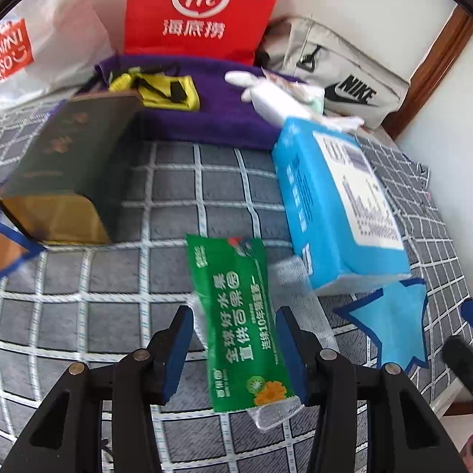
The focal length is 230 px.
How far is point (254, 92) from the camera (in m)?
0.211
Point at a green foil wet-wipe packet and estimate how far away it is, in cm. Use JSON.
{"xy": [247, 371], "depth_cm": 12.6}
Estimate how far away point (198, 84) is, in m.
0.261
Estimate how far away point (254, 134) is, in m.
0.198
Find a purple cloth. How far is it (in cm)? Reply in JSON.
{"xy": [222, 121], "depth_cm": 18.3}
